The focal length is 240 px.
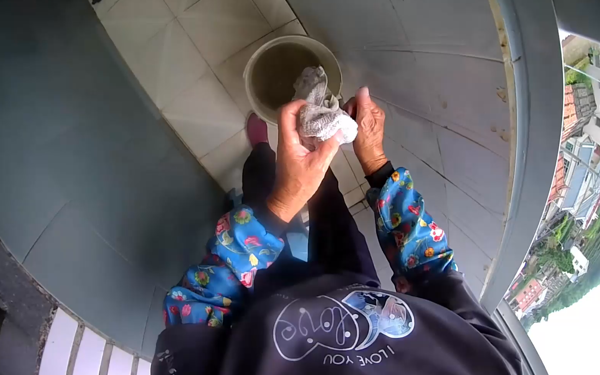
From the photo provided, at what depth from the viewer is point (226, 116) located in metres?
0.947

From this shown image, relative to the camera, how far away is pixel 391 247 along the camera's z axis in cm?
36.6

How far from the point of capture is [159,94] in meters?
0.813

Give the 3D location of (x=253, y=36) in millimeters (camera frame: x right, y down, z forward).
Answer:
(-181, -586, 773)

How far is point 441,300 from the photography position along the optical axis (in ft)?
0.775

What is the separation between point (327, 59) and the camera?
2.040ft

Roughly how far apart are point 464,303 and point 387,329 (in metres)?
0.112

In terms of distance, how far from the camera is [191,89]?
843 millimetres

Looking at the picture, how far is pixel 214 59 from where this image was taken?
0.797 metres

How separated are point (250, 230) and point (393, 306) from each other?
19.0 centimetres

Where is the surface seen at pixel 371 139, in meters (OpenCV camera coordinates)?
(0.113, -0.075, 0.359)

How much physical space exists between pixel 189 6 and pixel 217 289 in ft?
3.161

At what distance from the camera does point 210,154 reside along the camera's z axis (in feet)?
3.330

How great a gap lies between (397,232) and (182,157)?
2.772 ft

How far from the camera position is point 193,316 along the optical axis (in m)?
0.225

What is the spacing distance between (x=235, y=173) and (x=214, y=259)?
0.818 metres

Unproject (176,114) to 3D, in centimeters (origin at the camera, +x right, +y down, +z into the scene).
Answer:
(-52.9, -30.7, 88.1)
